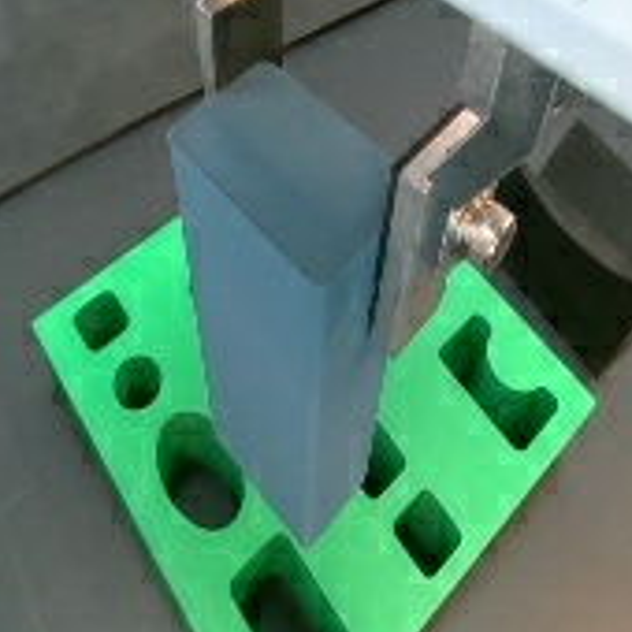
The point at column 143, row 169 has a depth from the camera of 0.451 m.
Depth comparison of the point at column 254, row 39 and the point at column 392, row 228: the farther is the point at column 254, row 39.
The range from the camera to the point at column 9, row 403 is 0.351 m.
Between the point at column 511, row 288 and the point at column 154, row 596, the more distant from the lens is the point at column 511, row 288.
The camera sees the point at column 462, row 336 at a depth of 0.360 m.
